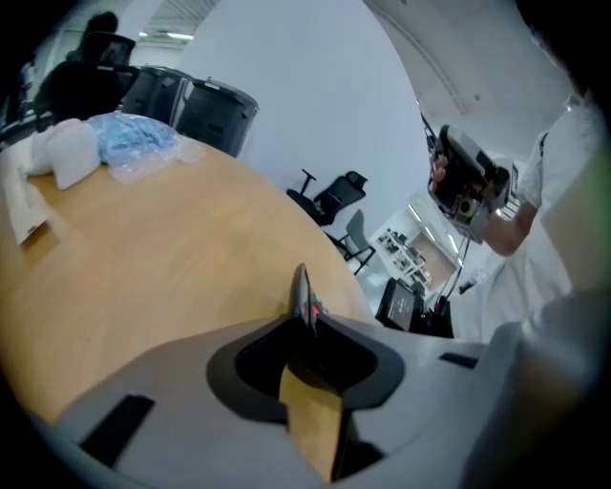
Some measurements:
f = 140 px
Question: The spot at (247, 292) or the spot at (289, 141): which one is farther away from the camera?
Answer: the spot at (289, 141)

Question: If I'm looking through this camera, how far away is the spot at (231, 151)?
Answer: 1034 mm

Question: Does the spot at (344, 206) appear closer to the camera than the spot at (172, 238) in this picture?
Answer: no

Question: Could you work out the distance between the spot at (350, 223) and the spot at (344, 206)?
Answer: 247 mm

